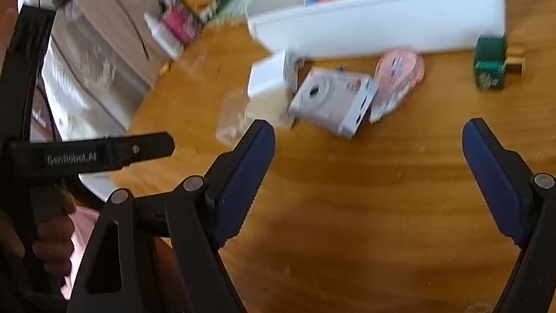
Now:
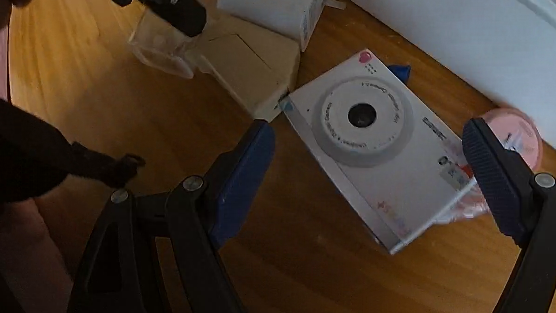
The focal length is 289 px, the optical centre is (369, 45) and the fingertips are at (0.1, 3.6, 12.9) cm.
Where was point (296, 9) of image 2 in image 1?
[278, 76]
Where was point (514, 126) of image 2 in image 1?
[395, 56]
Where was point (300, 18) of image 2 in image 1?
[281, 78]
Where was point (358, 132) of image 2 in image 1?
[314, 98]
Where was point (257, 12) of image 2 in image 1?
[264, 89]
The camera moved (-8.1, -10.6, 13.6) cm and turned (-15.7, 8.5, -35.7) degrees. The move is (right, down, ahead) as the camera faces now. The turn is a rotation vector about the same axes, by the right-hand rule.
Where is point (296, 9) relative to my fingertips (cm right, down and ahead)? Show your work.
Match in image 1: (278, 76)
Lens distortion: small
With the camera's turn undone = (278, 76) rotated by (15.7, -8.5, 35.7) degrees = (251, -79)
Parallax in y = -79 - 9 = -88 px
Pixels from centre = -79 - 45 = -124 px
Depth = (focal length * move down - pixels from centre * move ahead) / parallax = (289 * (-10.6) - (-124) * 13.6) / (-88) = (-3063.4 - (-1686.4)) / (-88) = -1377 / (-88) = 15.6 cm
Right of the camera ≈ -4.1 cm
Down from the camera ≈ -2.0 cm
Offset = (right, down, depth) - fingertips = (-4.1, -2.0, 15.6) - (0.1, 3.6, 12.9) = (-4.2, -5.6, 2.7) cm
Between the fingers? no
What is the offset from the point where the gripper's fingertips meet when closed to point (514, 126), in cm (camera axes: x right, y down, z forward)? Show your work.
Match in image 1: (395, 56)
Lens distortion: too large to triangulate
Depth ≈ 14.1 cm
Right of the camera ≈ 8.0 cm
Down from the camera ≈ 4.4 cm
Offset = (right, down, depth) - fingertips = (8.0, 4.4, 14.1) - (0.1, 3.6, 12.9) = (7.9, 0.8, 1.2) cm
Between the fingers? no
